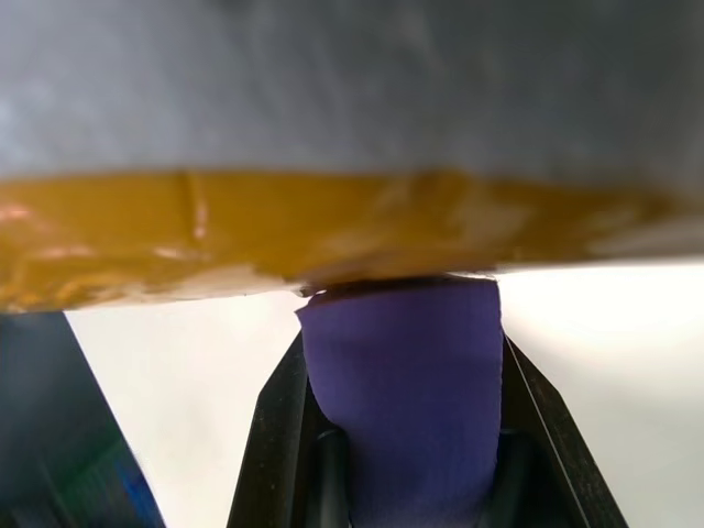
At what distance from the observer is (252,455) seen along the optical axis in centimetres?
6.2

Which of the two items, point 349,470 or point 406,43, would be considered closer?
point 406,43

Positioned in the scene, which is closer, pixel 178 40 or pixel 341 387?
pixel 178 40

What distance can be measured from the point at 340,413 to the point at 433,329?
18 millimetres

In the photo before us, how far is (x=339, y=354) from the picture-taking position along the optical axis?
0.063 metres

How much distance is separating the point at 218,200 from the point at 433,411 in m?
0.041

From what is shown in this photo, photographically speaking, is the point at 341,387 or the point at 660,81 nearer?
the point at 660,81

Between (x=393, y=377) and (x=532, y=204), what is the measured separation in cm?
3.0

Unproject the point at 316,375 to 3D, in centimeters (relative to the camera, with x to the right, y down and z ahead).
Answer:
(-0.5, 1.6, 6.5)

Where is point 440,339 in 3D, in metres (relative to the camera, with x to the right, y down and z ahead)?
(0.012, 0.010, 0.061)

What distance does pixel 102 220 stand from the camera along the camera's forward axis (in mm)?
49

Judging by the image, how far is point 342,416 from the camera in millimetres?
63

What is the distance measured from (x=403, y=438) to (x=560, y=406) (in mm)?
25

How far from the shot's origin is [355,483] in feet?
0.214

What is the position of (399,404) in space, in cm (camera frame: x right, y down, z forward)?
(0.7, 2.0, 6.1)

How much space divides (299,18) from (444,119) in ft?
0.058

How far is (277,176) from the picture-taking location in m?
0.046

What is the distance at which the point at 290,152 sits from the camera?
0.045 metres

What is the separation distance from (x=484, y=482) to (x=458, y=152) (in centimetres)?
4.8

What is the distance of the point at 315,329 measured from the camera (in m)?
0.063

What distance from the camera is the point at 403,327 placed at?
0.060 meters
